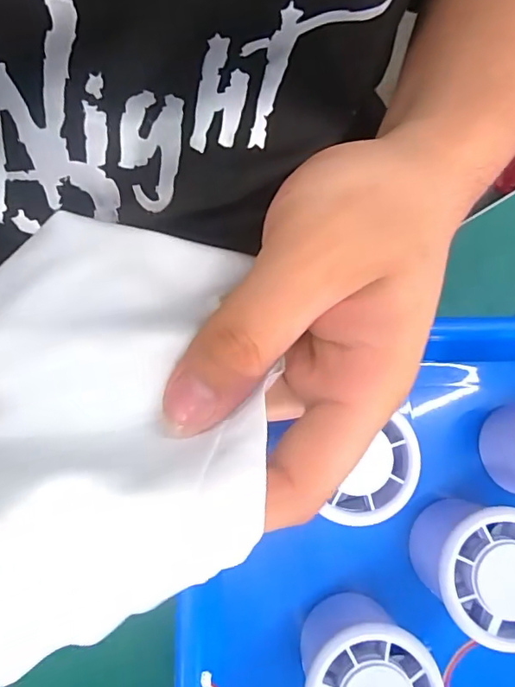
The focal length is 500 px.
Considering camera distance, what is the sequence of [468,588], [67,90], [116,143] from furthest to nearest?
1. [116,143]
2. [67,90]
3. [468,588]

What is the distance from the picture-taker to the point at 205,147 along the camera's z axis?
11.19 inches

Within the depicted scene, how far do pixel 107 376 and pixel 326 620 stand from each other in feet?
0.594

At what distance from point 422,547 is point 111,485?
19.4 cm

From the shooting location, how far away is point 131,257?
0.173 m

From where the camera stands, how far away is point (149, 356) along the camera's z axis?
0.157m

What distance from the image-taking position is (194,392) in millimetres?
147

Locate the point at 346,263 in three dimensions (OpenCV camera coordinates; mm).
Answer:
(25, -22, 139)

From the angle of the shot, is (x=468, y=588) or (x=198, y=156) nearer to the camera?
(x=468, y=588)

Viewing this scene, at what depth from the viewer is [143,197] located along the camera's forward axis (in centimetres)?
28.2

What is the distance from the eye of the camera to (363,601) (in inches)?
10.03

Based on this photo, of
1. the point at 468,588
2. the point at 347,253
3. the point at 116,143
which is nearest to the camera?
the point at 347,253

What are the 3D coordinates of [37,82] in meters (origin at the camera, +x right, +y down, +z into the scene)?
(-0.107, -0.128, 0.242)

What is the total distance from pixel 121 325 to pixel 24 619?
89 millimetres

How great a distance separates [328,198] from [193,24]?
0.140 meters

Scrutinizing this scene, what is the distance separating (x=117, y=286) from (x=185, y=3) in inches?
5.48

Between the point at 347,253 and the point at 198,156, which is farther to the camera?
the point at 198,156

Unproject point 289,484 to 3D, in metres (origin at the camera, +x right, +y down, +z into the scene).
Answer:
(0.008, 0.037, 0.133)

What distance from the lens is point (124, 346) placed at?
157 mm

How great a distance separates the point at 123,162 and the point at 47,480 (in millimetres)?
203

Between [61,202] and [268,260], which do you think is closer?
[268,260]

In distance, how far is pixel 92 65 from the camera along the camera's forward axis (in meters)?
0.240

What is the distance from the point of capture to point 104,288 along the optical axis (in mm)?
164
